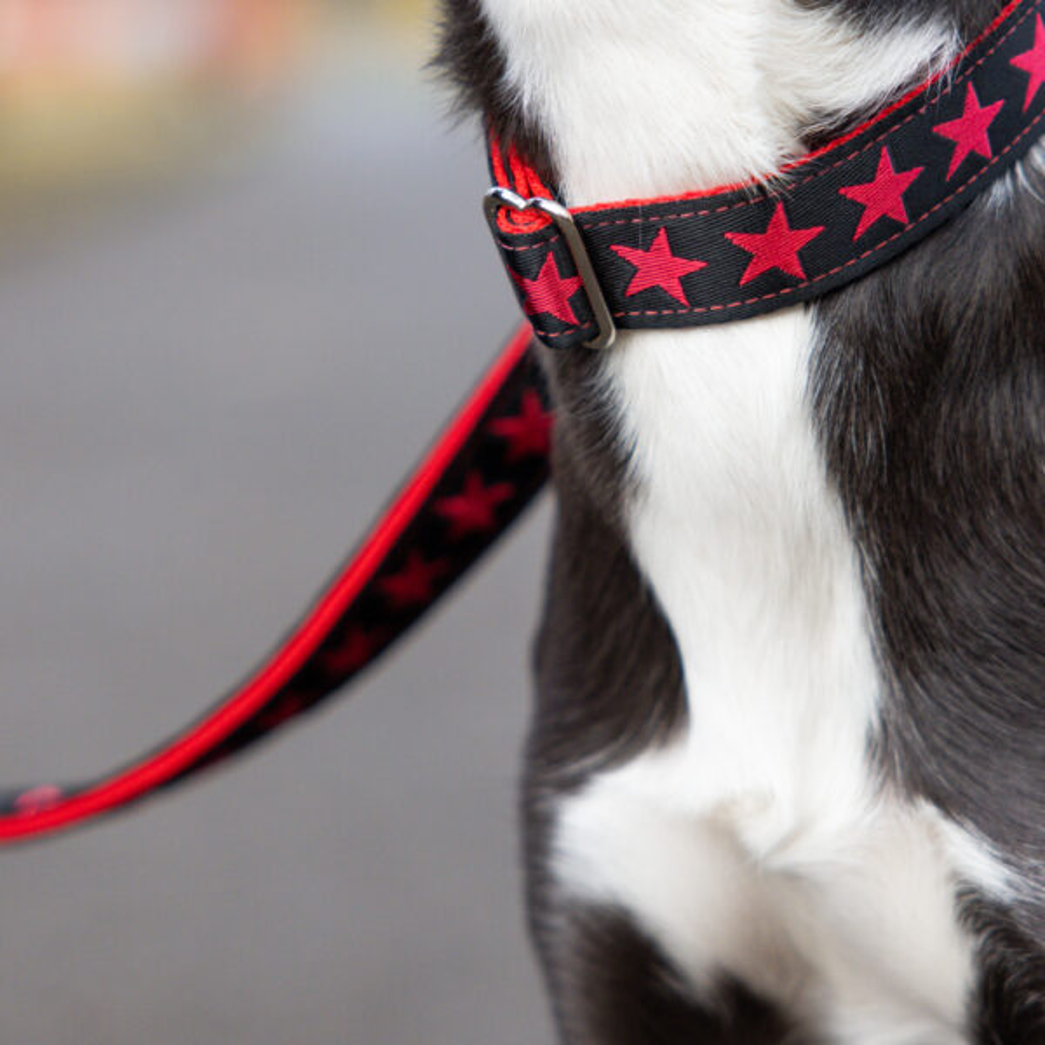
1. The metal buckle — depth, in centimetres? Return JSON.
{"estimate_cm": 69.3}
2. how far between the spot at pixel (1011, 631) and the metal buckle near (572, 246)
In centimetres, please. Return JSON.
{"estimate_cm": 15.3}
3. what is distance of the spot at pixel (467, 28) to the camera
In centimetres, please. Return JSON.
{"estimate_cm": 70.9}
4. please estimate depth for the spot at pixel (795, 101)
In centimetres, please. Return JSON.
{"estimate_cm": 67.5}
5. How much distance separates the camera from the spot at pixel (624, 464), in centimetres? Return JSON.
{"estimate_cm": 74.0}
6. What's the camera's distance to the spot at pixel (1011, 631), in centimetres? Return JSON.
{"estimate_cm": 72.5}
